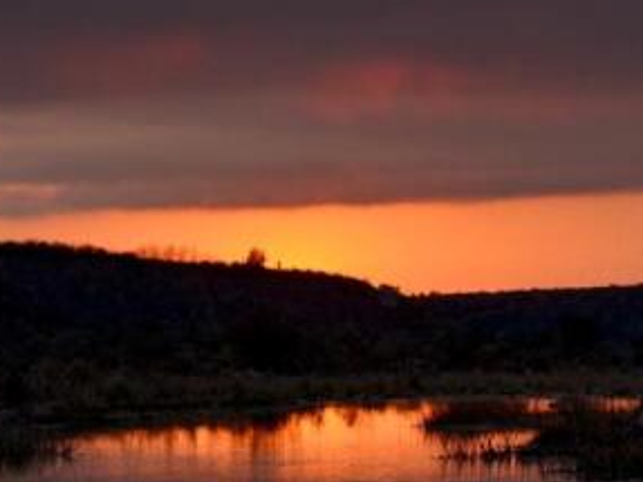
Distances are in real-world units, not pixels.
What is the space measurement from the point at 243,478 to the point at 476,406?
45.5 ft

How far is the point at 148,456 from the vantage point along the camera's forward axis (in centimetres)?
2207

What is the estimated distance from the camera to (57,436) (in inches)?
1031

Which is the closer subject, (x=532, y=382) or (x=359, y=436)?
(x=359, y=436)

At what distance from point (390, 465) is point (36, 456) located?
459cm

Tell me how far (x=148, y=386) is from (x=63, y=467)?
17.0 metres

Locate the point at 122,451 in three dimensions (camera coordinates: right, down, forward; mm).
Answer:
(-2378, 2517, 22951)

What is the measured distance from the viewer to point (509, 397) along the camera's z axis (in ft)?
118

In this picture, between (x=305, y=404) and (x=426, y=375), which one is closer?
(x=305, y=404)

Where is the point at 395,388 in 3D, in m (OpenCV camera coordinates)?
(1.53, 3.07, 39.57)

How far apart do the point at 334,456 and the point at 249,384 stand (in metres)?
18.4

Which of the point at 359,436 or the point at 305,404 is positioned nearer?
the point at 359,436

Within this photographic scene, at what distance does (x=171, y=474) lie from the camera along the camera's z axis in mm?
19194

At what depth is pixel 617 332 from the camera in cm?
7464

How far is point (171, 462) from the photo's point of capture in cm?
2081

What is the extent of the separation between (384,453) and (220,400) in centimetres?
1549

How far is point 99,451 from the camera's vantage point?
75.3 feet

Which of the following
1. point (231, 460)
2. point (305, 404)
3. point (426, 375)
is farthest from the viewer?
point (426, 375)

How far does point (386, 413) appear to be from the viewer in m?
31.4

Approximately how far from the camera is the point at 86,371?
1692 inches

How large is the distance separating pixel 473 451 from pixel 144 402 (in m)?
14.8

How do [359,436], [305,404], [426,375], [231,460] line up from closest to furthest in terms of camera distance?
[231,460]
[359,436]
[305,404]
[426,375]

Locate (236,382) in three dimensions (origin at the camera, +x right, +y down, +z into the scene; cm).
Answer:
(-174, 289, 3923)
